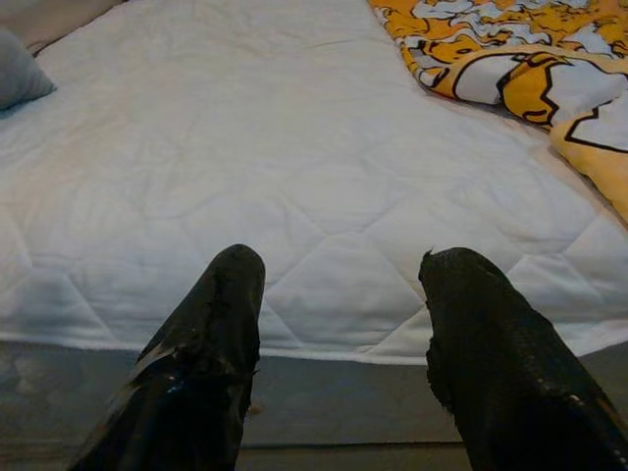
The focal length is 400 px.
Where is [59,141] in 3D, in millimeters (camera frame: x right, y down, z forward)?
(-338, -122, 537)

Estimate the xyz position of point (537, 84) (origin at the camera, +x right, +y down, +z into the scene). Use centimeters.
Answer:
(27.8, -18.2, 49.1)

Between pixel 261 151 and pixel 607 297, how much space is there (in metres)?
0.40

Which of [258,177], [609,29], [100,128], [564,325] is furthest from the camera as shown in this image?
[609,29]

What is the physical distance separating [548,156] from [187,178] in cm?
41.6

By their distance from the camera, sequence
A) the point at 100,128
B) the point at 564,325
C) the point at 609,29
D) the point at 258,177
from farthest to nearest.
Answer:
the point at 609,29
the point at 100,128
the point at 258,177
the point at 564,325

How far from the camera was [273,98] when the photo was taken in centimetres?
62.3

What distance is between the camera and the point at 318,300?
377 millimetres

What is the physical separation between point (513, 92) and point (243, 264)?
53.2 centimetres

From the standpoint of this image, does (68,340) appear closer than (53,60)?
Yes

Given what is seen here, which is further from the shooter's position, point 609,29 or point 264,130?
point 609,29

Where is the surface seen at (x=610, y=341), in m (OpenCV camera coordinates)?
(0.279, 0.102, 0.372)

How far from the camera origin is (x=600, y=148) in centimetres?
41.2

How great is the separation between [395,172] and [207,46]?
22.63 inches

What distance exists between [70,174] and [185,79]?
0.984 ft

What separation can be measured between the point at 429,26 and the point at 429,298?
0.89 m

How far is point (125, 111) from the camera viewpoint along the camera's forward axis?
605mm

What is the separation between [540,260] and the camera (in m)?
0.38

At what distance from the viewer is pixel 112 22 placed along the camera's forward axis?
1.00 meters

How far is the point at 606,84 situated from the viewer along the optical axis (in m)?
0.47

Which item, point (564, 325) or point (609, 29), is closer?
point (564, 325)

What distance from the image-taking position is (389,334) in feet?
1.24

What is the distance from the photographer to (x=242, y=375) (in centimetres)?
7.1
